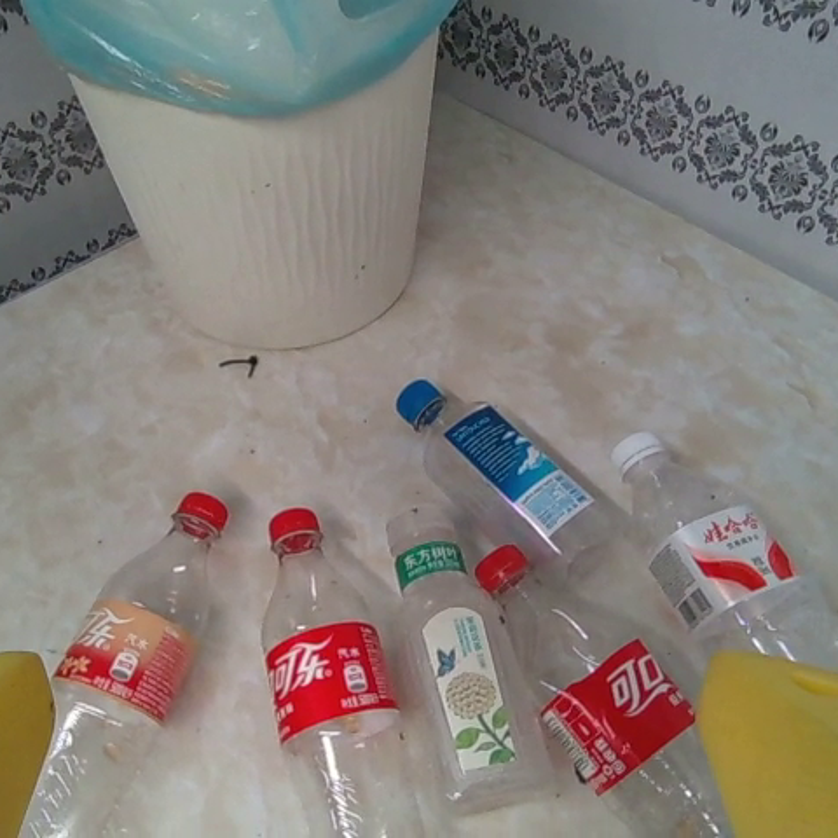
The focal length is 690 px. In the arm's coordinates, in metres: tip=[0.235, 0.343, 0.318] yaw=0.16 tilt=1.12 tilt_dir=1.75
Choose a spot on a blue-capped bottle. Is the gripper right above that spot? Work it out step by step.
Blue-capped bottle: at (494, 467)
Where the gripper would land: below the image
Gap right in the image ≈ 0.066 m
Gap up in the image ≈ 0.208 m
Image right, in the arm's axes = (cos(yaw), sin(yaw)) = (cos(0.16), sin(0.16)) = (0.987, 0.159)
Image up, in the arm's axes = (-sin(yaw), cos(yaw)) = (-0.159, 0.987)
Move = gap right × image right + gap up × image up = 0.066 × (0.987, 0.159) + 0.208 × (-0.159, 0.987) = (0.032, 0.216) m
Target = tip + move = (0.235, 0.343) + (0.032, 0.216) = (0.267, 0.559) m
Length of the move = √(0.032² + 0.216²) = 0.218 m
Lined up (within 0.02 m)? 0.218 ≥ 0.02, so no
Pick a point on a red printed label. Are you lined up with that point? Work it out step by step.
Red printed label: at (618, 716)
Where the gripper would land: below the image
Gap right in the image ≈ 0.109 m
Gap up in the image ≈ 0.064 m
Image right, in the arm's axes = (cos(yaw), sin(yaw)) = (cos(0.16), sin(0.16)) = (0.987, 0.159)
Image up, in the arm's axes = (-sin(yaw), cos(yaw)) = (-0.159, 0.987)
Move = gap right × image right + gap up × image up = 0.109 × (0.987, 0.159) + 0.064 × (-0.159, 0.987) = (0.097, 0.080) m
Target = tip + move = (0.235, 0.343) + (0.097, 0.080) = (0.332, 0.423) m
Length of the move = √(0.097² + 0.080²) = 0.126 m
Lined up (within 0.02 m)? 0.126 ≥ 0.02, so no
